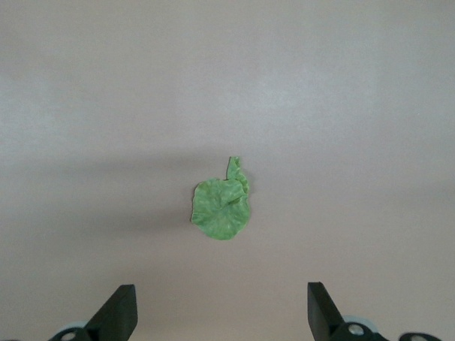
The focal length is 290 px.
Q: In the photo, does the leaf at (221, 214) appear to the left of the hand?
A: yes
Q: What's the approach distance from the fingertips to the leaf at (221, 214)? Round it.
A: about 14 inches
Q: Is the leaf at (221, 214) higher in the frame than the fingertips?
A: yes
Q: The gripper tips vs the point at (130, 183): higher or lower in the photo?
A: lower
